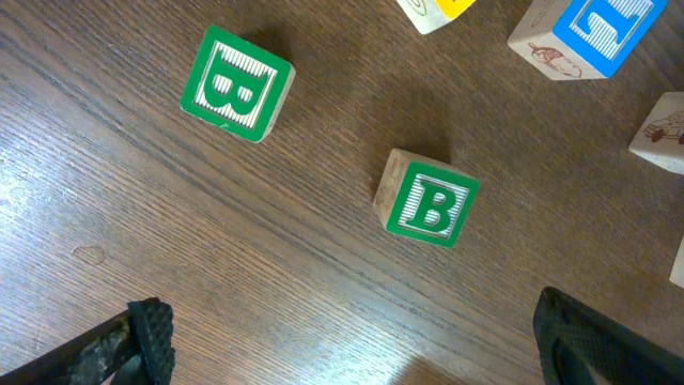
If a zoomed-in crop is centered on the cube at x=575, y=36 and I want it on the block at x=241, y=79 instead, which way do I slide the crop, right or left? left
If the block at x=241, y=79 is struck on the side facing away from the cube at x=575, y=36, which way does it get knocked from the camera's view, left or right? right
